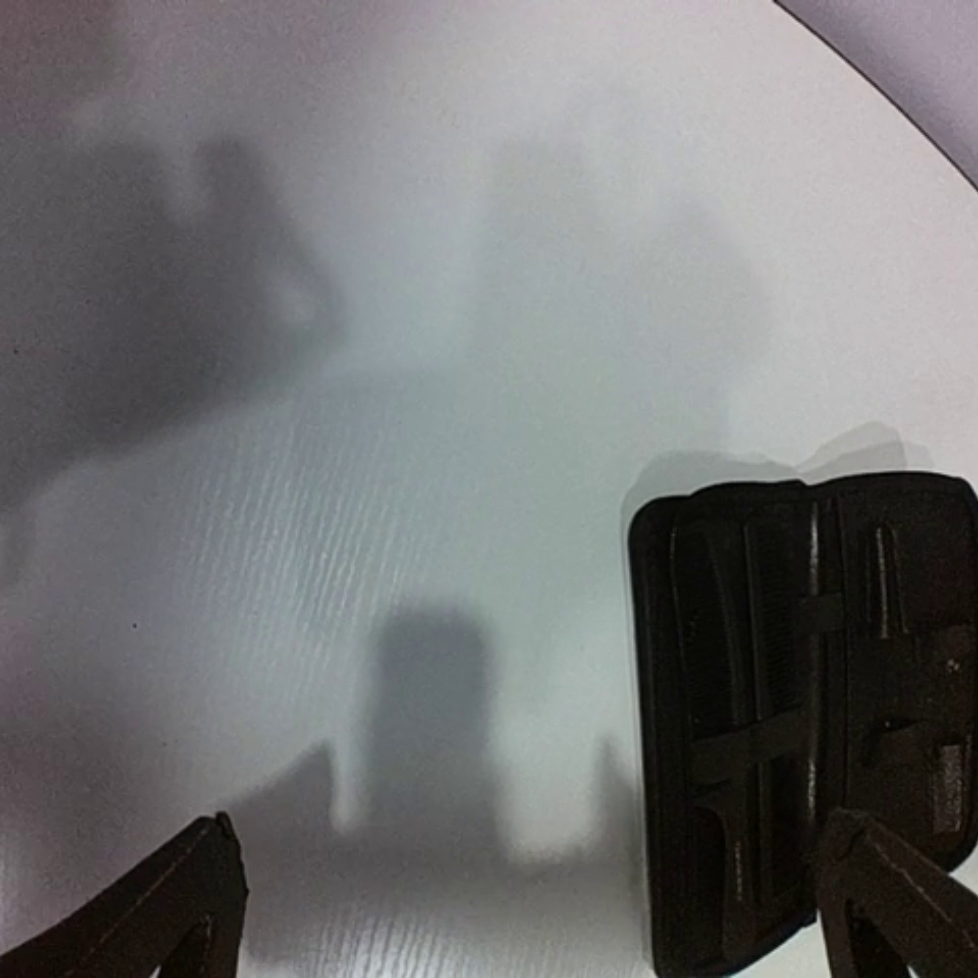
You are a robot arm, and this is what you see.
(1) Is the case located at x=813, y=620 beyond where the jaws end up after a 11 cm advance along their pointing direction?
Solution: yes
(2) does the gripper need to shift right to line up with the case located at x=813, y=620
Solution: yes
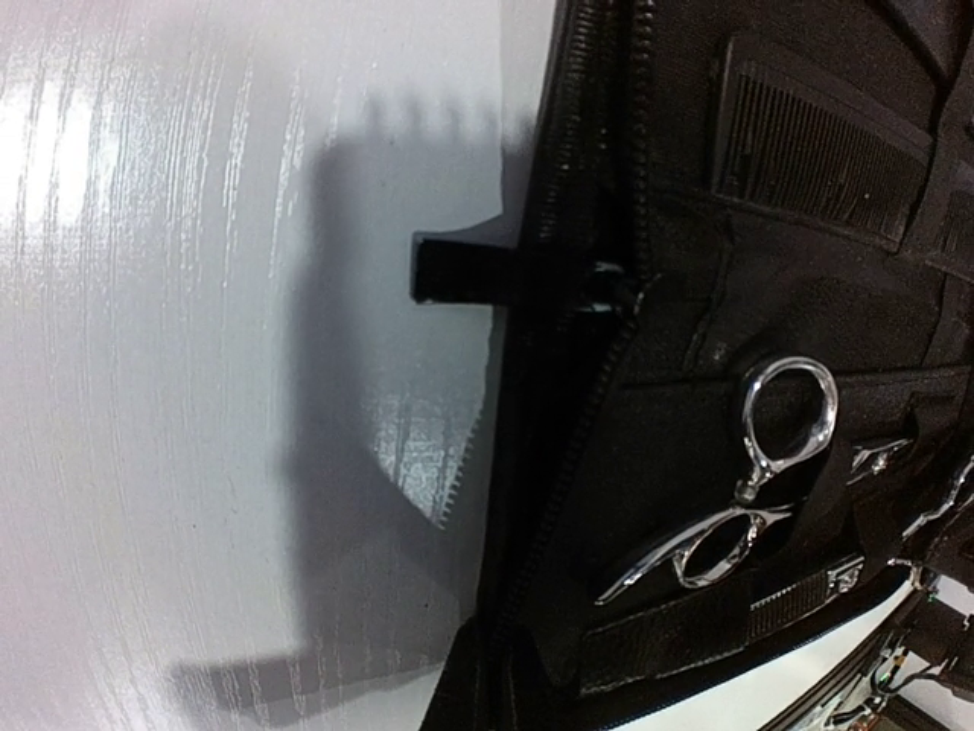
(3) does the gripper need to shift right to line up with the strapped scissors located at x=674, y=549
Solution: yes
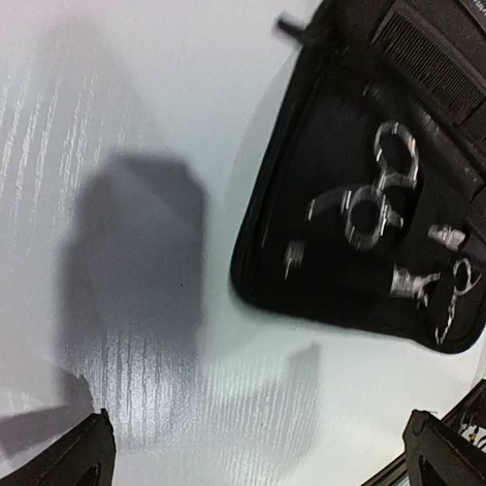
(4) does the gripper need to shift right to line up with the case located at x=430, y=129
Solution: yes
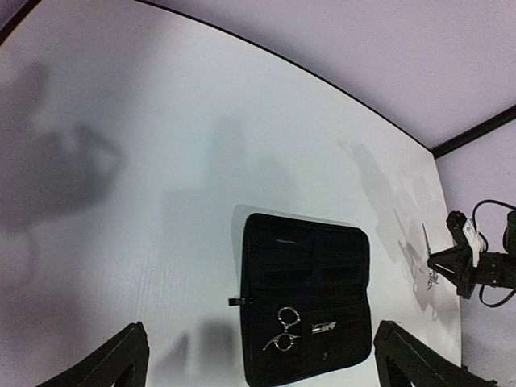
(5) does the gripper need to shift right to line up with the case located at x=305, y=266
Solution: yes
